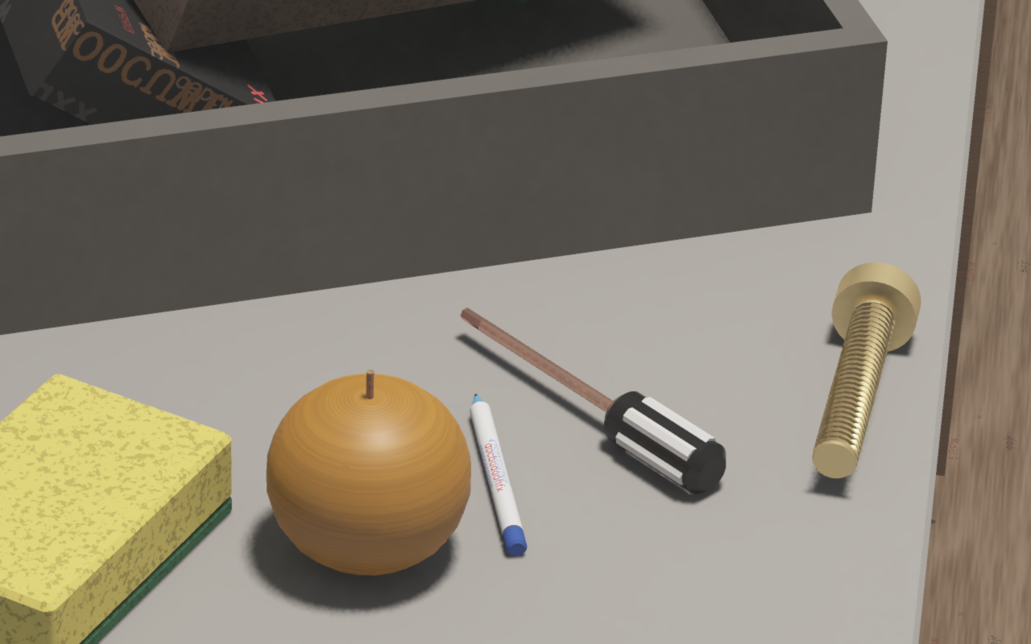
How far does the screwdriver at (634, 422) lie from the point of view of this shot in metres?
Answer:
1.42
Judging from the image, how far is the screwdriver at (634, 422) from the bolt at (867, 333) in metres?
Answer:
0.10
Depth reading at the pen at (498, 477) in metres?
Answer:
1.41
Depth to the surface at (54, 190), please. Give it in metres.
Answer:
1.46
The bolt at (867, 333) is less than 0.72 meters from camera, true?
Answer:
No
Tell me the distance from the viewpoint to the surface at (500, 587). Give it in metres.
Answer:
1.37
how far away is the surface at (900, 486) from the camera in this shot
Give it in metres.
Answer:
1.42
